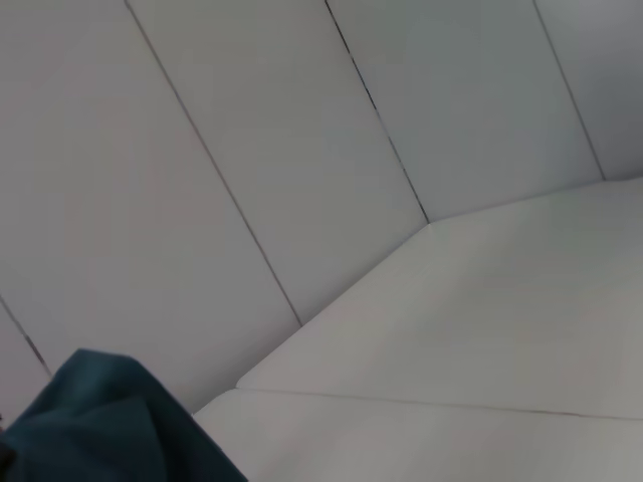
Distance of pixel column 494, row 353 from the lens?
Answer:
65.7 cm from the camera.
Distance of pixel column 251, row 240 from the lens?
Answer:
107.0 cm from the camera.
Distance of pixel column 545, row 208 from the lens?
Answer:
103.3 cm from the camera.
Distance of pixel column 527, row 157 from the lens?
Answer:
108.2 cm from the camera.
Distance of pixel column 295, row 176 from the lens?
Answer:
113.0 cm from the camera.
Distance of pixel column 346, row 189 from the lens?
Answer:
119.7 cm from the camera.
